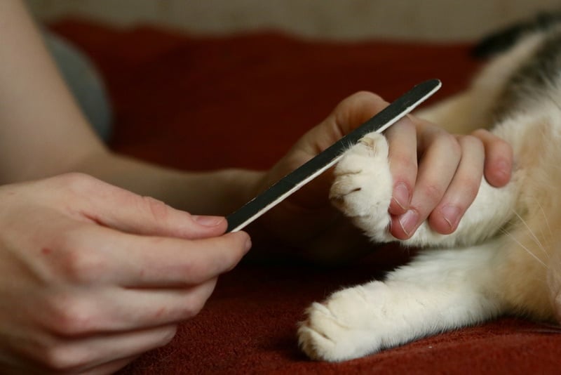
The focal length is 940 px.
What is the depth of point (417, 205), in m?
0.52
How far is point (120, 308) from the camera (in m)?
0.43
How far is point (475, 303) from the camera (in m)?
0.57
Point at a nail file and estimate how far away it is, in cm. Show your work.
Location: (329, 155)
Edge pixels: (228, 227), (439, 81)
Size in the image = √((439 − 228)² + (227 − 81)²) = 257 px
Actual size ≈ 13.5 cm
Distance = focal length × actual size / size in the image = 940 × 13.5 / 257 = 49.4 cm
